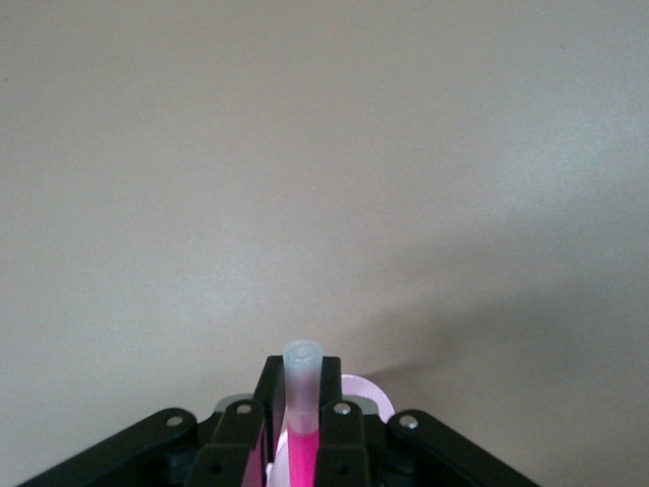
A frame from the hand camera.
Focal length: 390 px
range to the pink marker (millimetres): 162
